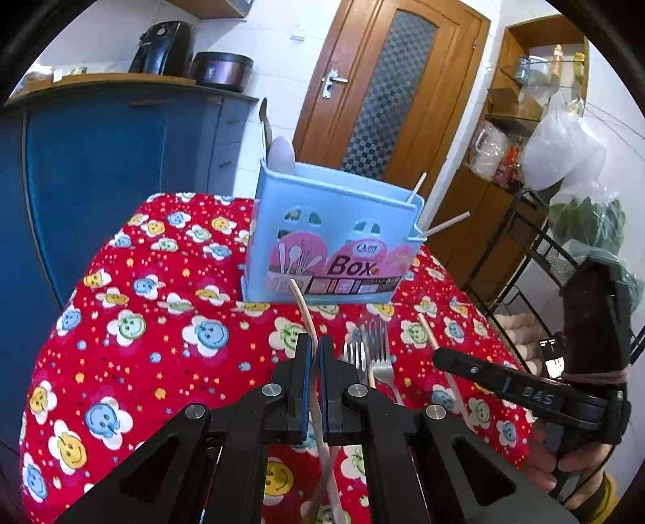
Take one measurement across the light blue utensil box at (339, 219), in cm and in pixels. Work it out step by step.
Real size ~ 14.2 cm
Endpoints: (326, 304), (347, 173)
Size in pixels = sqrt((347 - 326)**2 + (304 - 173)**2) = 133 px
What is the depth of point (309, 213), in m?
0.20
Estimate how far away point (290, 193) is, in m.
0.18
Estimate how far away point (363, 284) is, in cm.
27.1
